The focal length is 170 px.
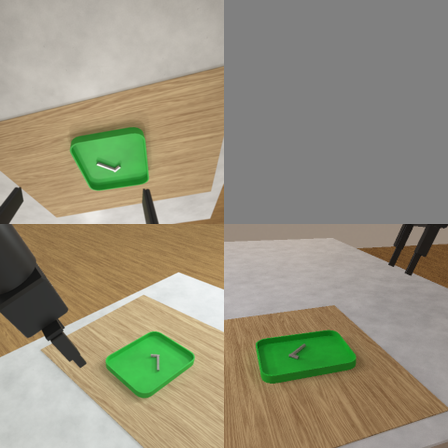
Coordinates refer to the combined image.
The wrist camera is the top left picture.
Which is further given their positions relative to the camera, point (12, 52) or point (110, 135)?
point (110, 135)

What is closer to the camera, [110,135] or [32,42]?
[32,42]

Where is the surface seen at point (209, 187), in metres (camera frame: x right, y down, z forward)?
(0.257, 0.198, 0.454)

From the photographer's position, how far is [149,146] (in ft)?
1.10

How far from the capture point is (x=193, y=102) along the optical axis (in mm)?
274

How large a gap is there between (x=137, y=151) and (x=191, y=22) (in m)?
0.23

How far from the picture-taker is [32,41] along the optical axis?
0.20 meters

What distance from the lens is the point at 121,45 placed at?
0.702 ft

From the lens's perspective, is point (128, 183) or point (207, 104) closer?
point (207, 104)

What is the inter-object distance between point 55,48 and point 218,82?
9.11 inches

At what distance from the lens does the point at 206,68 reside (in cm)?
24.1

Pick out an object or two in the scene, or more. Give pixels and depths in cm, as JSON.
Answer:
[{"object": "hex key", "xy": [108, 166], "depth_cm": 35.8}, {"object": "tray", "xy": [113, 157], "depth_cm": 34.6}]

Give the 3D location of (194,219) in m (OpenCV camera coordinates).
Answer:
(0.284, 0.369, 0.596)

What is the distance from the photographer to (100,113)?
276 millimetres

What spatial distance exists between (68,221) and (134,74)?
0.53m

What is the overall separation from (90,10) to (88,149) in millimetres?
229

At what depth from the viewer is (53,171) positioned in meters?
0.37

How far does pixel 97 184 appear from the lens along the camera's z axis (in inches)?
16.01
